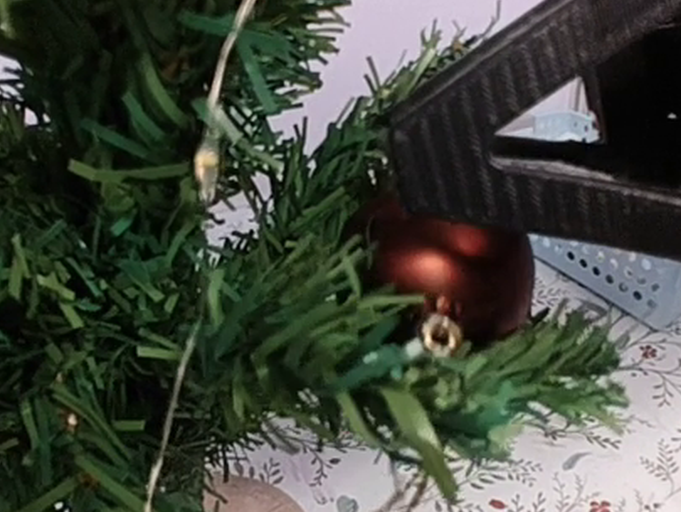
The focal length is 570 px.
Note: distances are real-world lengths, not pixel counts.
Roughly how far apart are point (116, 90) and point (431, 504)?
287 millimetres

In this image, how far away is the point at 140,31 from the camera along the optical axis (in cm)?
7.5

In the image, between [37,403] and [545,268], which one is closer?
[37,403]

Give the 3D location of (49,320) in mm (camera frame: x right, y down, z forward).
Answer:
(-49, 11, 89)

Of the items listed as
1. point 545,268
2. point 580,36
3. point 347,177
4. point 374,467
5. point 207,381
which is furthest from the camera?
point 545,268

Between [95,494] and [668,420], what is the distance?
0.38m

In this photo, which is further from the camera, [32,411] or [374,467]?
[374,467]

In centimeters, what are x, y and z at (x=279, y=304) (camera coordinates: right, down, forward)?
(-1.0, 0.8, 9.4)

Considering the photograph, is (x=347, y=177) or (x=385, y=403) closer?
(x=385, y=403)

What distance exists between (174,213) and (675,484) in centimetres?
34.4

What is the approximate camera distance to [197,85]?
85mm

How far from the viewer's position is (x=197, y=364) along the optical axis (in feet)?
0.32

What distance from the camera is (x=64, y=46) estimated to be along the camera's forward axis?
76 millimetres

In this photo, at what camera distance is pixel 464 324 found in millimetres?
108

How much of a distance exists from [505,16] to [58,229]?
0.73 m

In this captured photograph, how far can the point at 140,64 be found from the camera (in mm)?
79

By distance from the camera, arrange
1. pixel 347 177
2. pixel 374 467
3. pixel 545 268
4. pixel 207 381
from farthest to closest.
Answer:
1. pixel 545 268
2. pixel 374 467
3. pixel 347 177
4. pixel 207 381

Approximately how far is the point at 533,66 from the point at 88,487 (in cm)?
9.7

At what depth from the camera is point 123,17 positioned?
0.07 metres

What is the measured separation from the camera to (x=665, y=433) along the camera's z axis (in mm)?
331

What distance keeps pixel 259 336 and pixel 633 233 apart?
0.06 m

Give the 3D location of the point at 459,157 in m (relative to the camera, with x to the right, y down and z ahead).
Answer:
(0.017, -0.014, 0.082)

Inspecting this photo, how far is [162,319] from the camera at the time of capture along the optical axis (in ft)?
0.32
